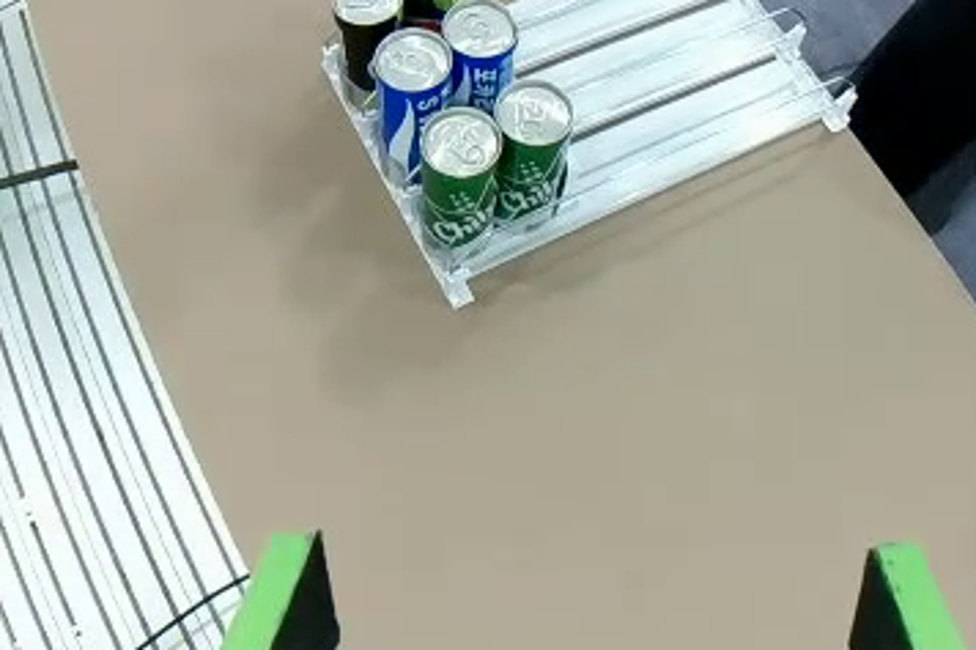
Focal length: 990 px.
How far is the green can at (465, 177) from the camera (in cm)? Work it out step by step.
Physical span ~ 4.6 cm
Endpoints: (424, 176), (495, 179)
Apparent span = sqrt((495 - 424)**2 + (179 - 176)**2) = 71 px
Distance = focal length * physical span / apparent span = 990 * 4.6 / 71 = 64.1 cm
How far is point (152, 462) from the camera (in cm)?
77.7
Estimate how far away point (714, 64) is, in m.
0.833
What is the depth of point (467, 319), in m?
0.720
